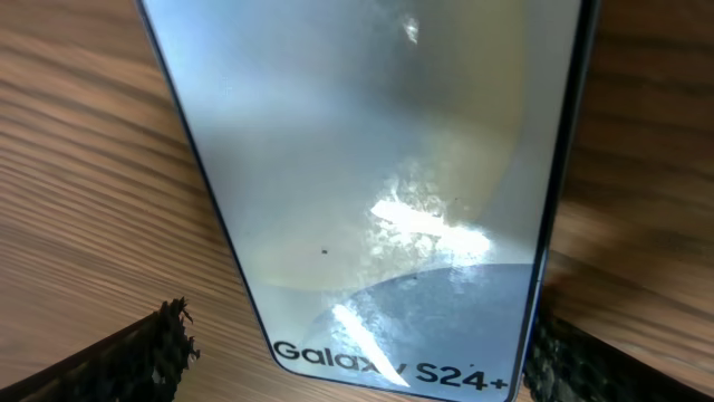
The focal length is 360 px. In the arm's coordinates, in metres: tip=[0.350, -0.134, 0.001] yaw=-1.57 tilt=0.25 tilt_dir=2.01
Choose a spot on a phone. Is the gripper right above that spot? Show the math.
Phone: at (338, 128)
Spot straight below the gripper: (363, 299)
Error right in the picture ~ -0.003 m
Error up in the picture ~ 0.056 m
Picture right, in the arm's axes = (cos(yaw), sin(yaw)) = (cos(-1.57), sin(-1.57)) = (0.001, -1.000)
Picture up, in the arm's axes = (-sin(yaw), cos(yaw)) = (1.000, 0.001)
Move = error right * picture right + error up * picture up = -0.003 * (0.001, -1.000) + 0.056 * (1.000, 0.001) = (0.056, 0.003) m
New position = tip + move = (0.350, -0.134) + (0.056, 0.003) = (0.406, -0.131) m
Length of the move = sqrt(0.056**2 + 0.003**2) = 0.056 m
Lined up (within 0.02 m)? 0.056 >= 0.02, so no
